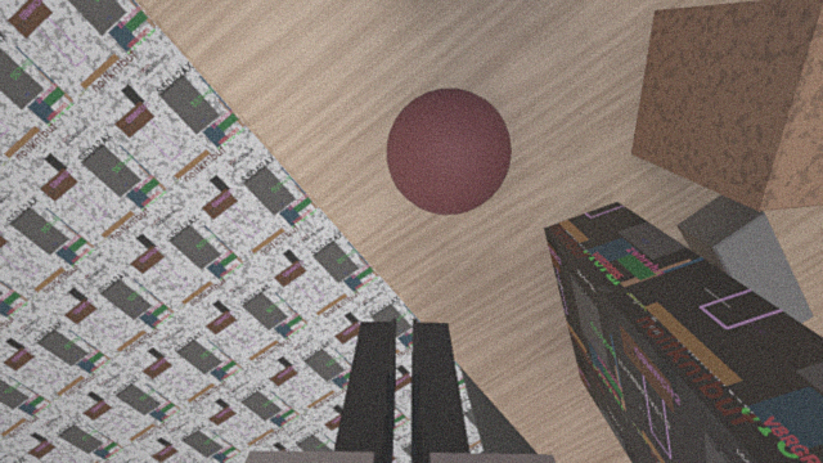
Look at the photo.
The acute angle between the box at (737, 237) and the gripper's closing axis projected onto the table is 49 deg.
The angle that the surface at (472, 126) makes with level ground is 37 deg.
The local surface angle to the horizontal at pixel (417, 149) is 40 deg.
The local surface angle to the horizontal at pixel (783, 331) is 90 deg.
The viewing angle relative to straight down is 25 deg.
